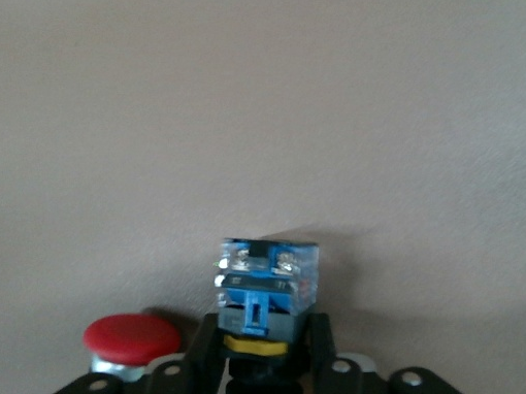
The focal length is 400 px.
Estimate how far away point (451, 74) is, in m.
0.164
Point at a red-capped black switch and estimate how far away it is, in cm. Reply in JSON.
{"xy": [130, 338], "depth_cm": 15.9}
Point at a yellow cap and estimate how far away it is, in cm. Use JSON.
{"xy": [256, 347], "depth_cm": 13.1}
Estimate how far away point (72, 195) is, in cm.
21.0
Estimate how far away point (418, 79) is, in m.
0.168
